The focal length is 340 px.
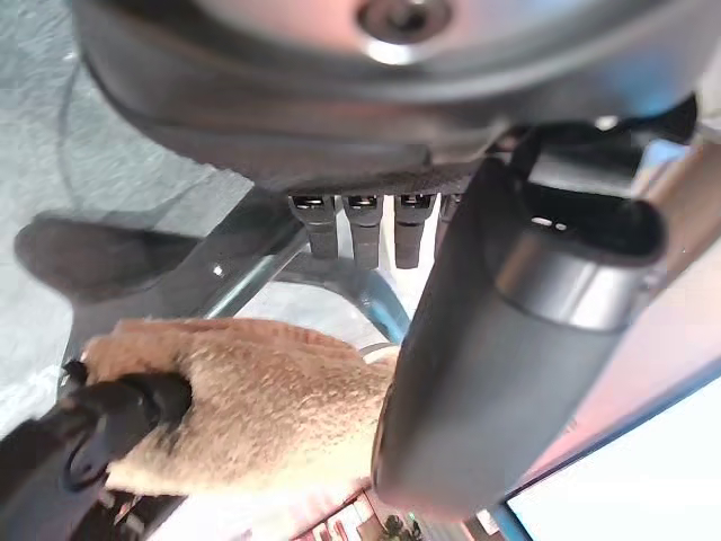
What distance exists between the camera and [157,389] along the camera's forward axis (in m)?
0.144

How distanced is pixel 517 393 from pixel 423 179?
0.146 feet

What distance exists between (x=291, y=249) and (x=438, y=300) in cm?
32.2

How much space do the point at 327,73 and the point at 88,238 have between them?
678 mm

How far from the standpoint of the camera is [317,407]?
13.8 centimetres

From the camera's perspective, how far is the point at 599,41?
3.9 cm

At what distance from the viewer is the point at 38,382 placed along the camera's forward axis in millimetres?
722

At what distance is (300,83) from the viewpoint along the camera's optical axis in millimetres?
47

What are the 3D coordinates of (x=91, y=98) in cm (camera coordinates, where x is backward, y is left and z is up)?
(-45.7, 38.5, 25.2)

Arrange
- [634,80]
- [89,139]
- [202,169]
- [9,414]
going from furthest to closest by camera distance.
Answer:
[9,414] → [202,169] → [89,139] → [634,80]

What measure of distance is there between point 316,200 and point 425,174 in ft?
0.228

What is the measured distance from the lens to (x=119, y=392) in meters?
0.136

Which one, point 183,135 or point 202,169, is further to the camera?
point 202,169

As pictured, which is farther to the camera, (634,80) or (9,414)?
(9,414)

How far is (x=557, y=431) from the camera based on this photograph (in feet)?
0.221

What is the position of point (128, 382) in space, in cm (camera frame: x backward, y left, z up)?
(-14.2, 10.3, -4.0)

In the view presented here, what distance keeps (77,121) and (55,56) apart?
0.264ft

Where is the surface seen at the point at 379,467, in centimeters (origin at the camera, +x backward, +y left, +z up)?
(-9.5, 0.0, -5.0)

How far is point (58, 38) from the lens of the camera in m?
0.398

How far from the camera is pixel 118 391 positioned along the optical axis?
0.136 meters

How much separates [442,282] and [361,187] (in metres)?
0.029

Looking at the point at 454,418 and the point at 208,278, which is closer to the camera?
the point at 454,418

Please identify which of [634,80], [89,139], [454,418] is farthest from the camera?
[89,139]
